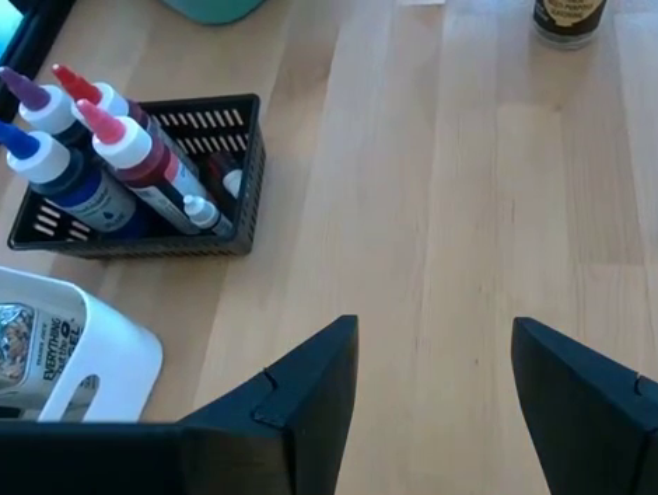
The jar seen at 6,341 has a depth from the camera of 20.9cm.
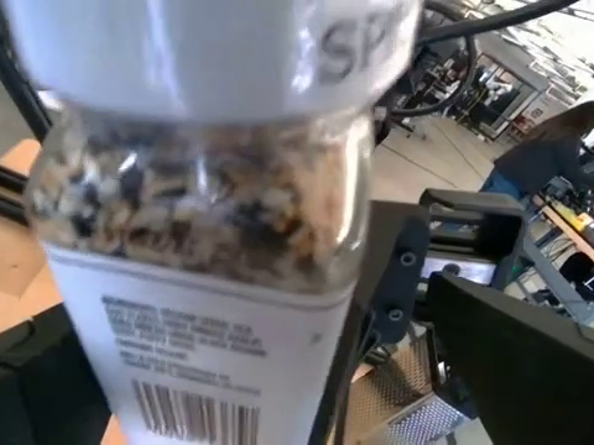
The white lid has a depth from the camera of 4.1cm.
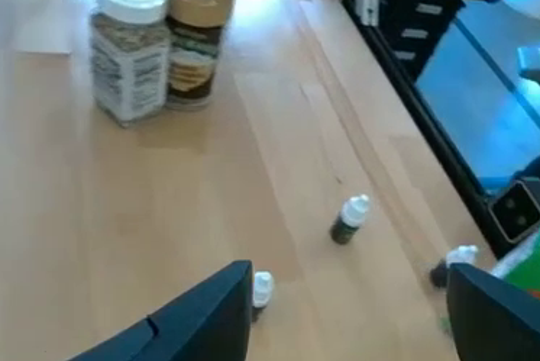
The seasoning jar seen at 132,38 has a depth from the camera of 31.6cm.
